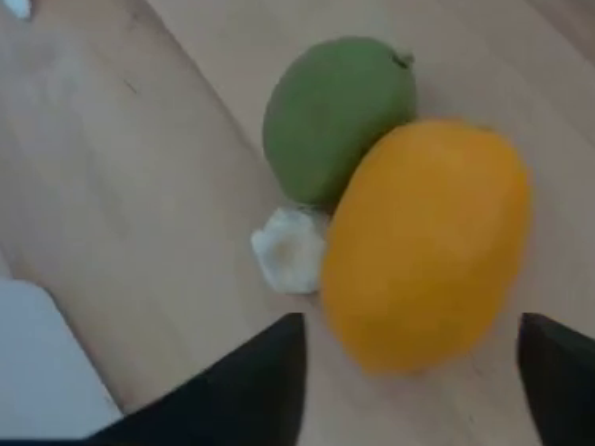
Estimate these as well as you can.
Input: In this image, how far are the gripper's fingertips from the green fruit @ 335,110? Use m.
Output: 0.085 metres.
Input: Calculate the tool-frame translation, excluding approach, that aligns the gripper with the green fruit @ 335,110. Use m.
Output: Left 0.022 metres and up 0.039 metres.
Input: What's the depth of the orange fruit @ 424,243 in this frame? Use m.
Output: 0.135 metres.
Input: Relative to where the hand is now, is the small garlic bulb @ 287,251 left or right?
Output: Left.
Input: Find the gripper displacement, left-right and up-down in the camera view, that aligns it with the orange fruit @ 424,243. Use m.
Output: Right 0.003 metres and up 0.009 metres.
